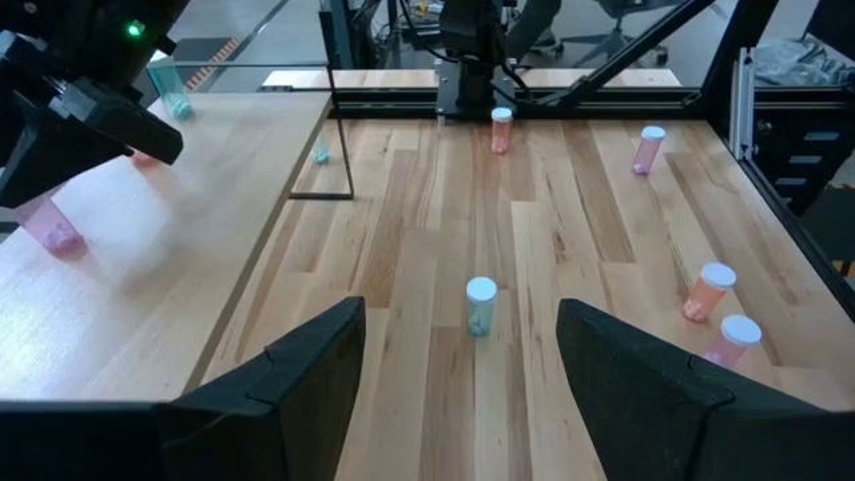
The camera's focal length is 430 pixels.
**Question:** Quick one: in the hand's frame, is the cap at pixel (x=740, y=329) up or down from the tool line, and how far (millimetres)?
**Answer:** 123 millimetres down.

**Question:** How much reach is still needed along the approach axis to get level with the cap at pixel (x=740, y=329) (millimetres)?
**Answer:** Approximately 199 millimetres.

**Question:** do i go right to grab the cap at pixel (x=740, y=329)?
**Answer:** yep

